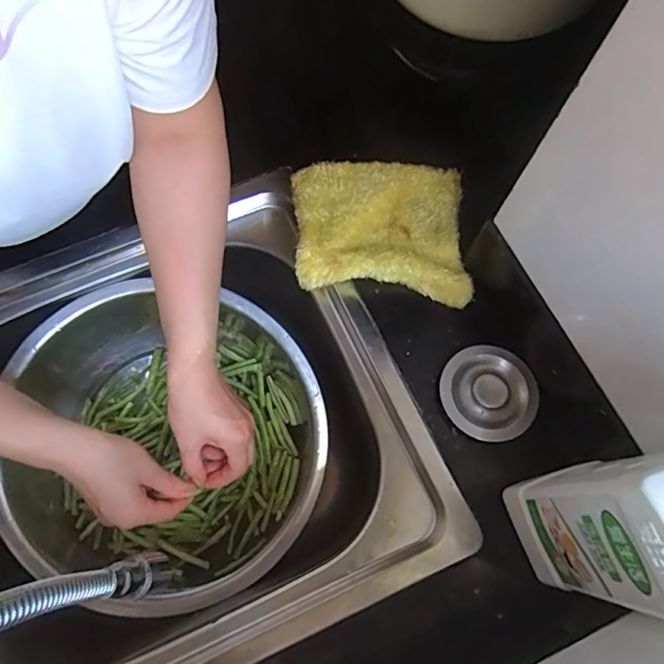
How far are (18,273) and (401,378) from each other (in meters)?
0.380

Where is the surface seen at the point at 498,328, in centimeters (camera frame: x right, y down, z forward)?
(15.2, -0.4, 46.1)

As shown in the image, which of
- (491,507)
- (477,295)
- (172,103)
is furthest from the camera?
(477,295)

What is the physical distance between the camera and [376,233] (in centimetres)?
49.2

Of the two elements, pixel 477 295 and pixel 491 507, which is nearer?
pixel 491 507

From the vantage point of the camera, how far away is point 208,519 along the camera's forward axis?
53.6 centimetres

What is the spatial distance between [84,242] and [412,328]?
33.6cm

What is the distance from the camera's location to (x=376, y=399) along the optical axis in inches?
18.23

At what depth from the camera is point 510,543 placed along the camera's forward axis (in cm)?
40.9

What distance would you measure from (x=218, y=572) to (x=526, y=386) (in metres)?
0.362

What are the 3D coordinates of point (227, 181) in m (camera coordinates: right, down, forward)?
(-0.088, -0.126, 0.413)

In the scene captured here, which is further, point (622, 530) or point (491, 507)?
point (491, 507)

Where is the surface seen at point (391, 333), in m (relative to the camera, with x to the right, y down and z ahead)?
(0.055, 0.001, 0.466)

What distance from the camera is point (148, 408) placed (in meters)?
0.570

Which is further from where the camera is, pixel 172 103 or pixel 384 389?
pixel 384 389

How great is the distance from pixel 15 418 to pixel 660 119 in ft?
1.490

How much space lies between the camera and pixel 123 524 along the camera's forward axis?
39.8 centimetres

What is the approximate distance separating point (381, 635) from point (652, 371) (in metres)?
0.279

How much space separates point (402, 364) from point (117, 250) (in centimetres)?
30.8

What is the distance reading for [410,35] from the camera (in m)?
0.549

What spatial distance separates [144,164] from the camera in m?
0.394

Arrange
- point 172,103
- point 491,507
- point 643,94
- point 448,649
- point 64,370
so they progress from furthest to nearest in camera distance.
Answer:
point 64,370 > point 491,507 > point 448,649 > point 172,103 > point 643,94

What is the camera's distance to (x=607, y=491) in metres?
0.265
